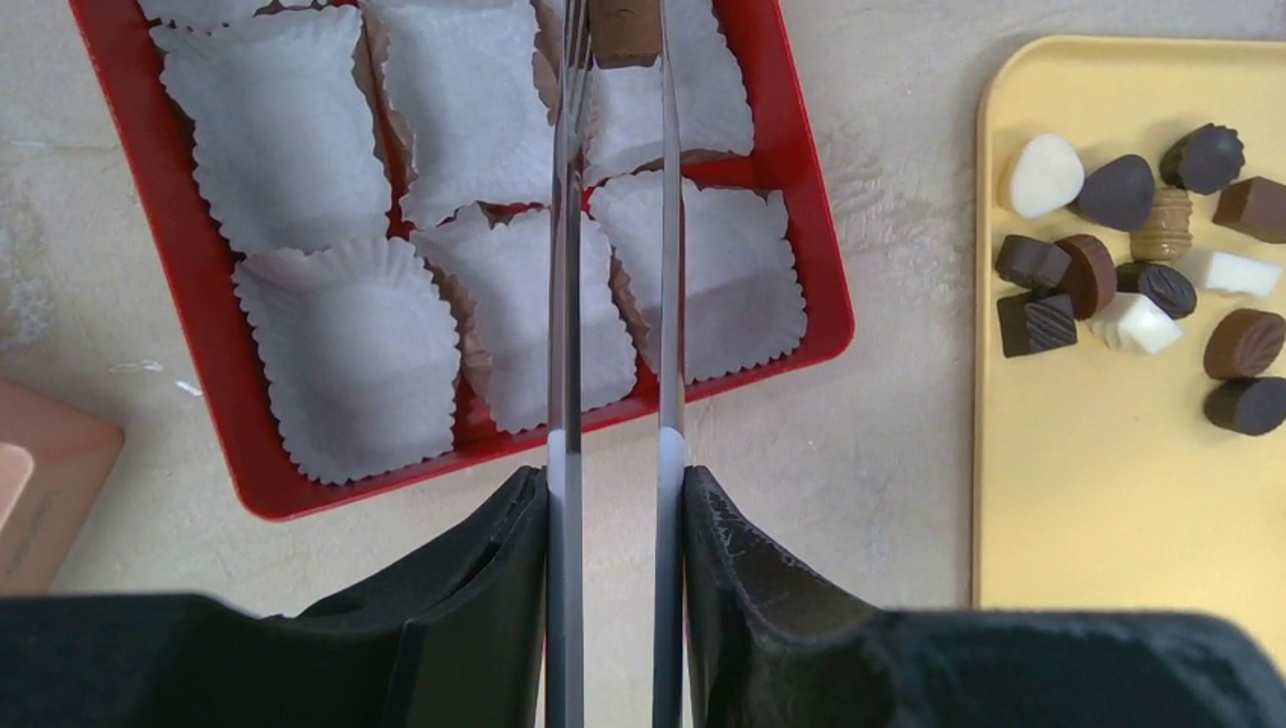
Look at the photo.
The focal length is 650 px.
**Question:** To grasp the white chocolate seen at [1132, 325], what opening width is needed? Answer in mm. No need to be exact. Spell it out.
**Answer:** Twenty-eight millimetres.

**Question:** Checking: how far is the white chocolate seen at [1132, 325] from my camera right now? Answer in mm. No need to be exact. Spell it out.
**Answer:** Two hundred sixty-eight millimetres.

**Question:** Estimate the distance between the camera and the yellow tray seen at [1132, 499]. Answer in mm. No need to be exact. Spell it out.
**Answer:** Three hundred three millimetres.

**Question:** How far is it from the red box seen at [279, 493] over to the white chocolate seen at [1132, 325]? Answer in mm. No need to be exact. Spell it out.
**Answer:** Three hundred thirty millimetres.

